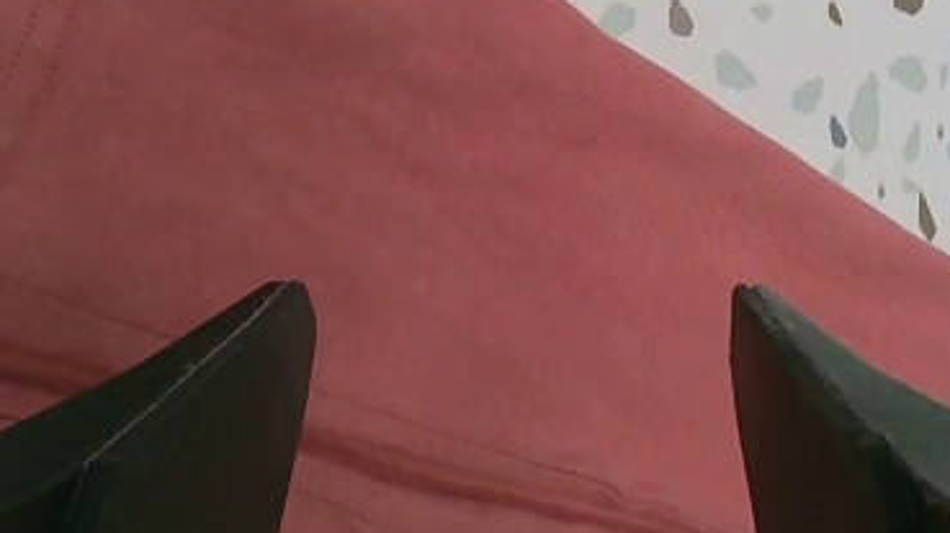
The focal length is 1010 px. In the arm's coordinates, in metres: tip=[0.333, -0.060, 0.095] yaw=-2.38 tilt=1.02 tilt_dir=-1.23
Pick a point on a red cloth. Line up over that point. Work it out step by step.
Red cloth: pixel (153, 65)
Going straight down, the gripper lands at: (315, 265)
Offset right in the image ≈ -0.034 m
Offset up in the image ≈ 0.041 m
Image right, in the arm's axes = (cos(yaw), sin(yaw)) = (cos(-2.38), sin(-2.38)) = (-0.724, -0.690)
Image up, in the arm's axes = (-sin(yaw), cos(yaw)) = (0.690, -0.724)
Move = offset right · image right + offset up · image up = -0.034 · (-0.724, -0.690) + 0.041 · (0.690, -0.724) = (0.053, -0.006) m
Target = tip + move = (0.333, -0.060) + (0.053, -0.006) = (0.386, -0.066) m
Length of the move = √(0.053² + (-0.006)²) = 0.053 m
Already lined up (within 0.02 m)? 0.053 ≥ 0.02, so no
